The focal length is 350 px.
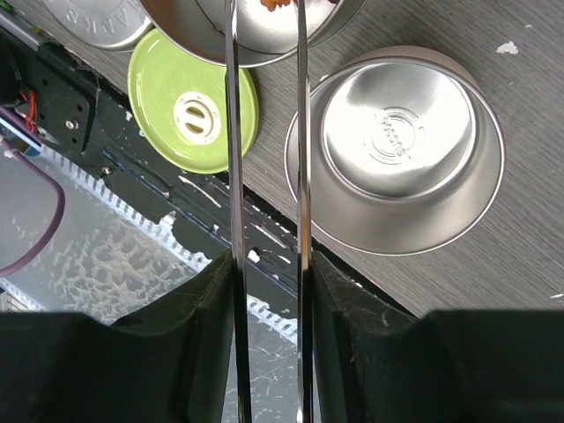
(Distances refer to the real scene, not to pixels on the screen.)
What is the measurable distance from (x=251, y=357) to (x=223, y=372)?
14.15 inches

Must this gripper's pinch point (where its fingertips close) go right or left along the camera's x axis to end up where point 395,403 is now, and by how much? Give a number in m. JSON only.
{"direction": "right", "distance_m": 0.018}

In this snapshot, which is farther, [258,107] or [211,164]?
[211,164]

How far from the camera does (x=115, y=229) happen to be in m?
0.40

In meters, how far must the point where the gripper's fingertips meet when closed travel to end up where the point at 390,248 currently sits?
0.10

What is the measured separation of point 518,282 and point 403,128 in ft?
0.50

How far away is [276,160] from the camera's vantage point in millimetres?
283

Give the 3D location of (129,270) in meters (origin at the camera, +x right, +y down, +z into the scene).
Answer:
(-0.188, 0.070, 0.437)

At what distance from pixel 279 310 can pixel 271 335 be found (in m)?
0.05

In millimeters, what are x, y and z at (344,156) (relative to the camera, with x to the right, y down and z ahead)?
(48, -43, 251)

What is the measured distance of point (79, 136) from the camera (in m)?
0.34

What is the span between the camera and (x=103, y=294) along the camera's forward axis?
49.3 centimetres

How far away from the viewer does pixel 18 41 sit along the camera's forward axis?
0.31m

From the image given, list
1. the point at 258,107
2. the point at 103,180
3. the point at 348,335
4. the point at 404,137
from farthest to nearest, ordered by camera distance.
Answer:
the point at 103,180
the point at 258,107
the point at 404,137
the point at 348,335

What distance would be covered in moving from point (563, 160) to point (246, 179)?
0.22 metres

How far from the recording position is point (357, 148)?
9.69 inches

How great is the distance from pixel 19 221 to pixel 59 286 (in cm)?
11.8

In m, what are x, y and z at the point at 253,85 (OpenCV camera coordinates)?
(-0.017, -0.092, 0.245)

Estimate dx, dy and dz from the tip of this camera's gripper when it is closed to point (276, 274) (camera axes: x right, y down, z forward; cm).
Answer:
(0.1, 4.1, 20.0)

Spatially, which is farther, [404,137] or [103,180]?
[103,180]

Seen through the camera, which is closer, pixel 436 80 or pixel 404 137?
pixel 436 80

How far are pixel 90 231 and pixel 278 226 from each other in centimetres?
25.4

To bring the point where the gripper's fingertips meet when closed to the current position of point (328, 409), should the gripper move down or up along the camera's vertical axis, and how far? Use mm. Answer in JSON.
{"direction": "down", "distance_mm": 29}

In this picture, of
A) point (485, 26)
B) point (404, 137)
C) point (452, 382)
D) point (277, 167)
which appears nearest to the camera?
point (452, 382)

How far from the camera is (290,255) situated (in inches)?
13.01

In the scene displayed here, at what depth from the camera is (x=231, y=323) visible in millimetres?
117

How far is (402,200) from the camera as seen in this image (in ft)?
0.82
